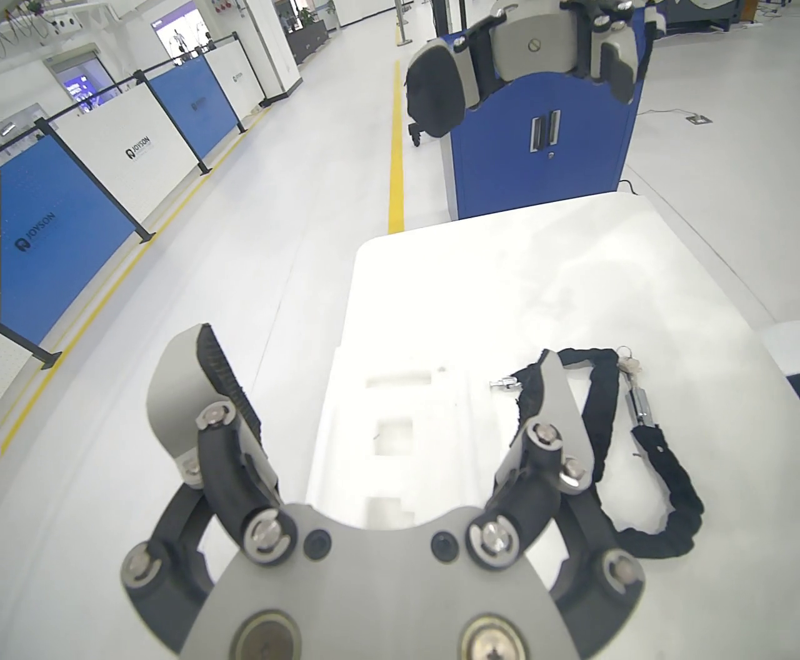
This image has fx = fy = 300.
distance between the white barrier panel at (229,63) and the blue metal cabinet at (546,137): 5555 millimeters
